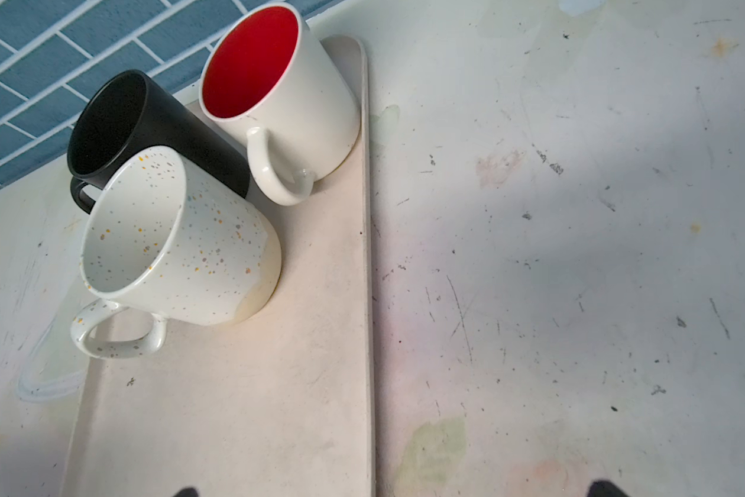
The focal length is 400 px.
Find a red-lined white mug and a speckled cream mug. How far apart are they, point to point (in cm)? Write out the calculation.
Red-lined white mug: pixel (275, 93), depth ~ 23.5 cm
Speckled cream mug: pixel (180, 256), depth ~ 21.6 cm
Gap across the image ~ 10.2 cm
Depth gap = 23.5 - 21.6 = 1.9 cm
Distance = sqrt(gap across the image**2 + depth gap**2) = sqrt(10.2**2 + 1.9**2) = 10.4 cm
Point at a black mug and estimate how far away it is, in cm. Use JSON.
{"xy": [149, 125], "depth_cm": 26.8}
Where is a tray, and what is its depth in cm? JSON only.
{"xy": [239, 414], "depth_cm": 27.4}
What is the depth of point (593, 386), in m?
0.196
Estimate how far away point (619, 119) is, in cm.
23.1
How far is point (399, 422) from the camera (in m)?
0.229
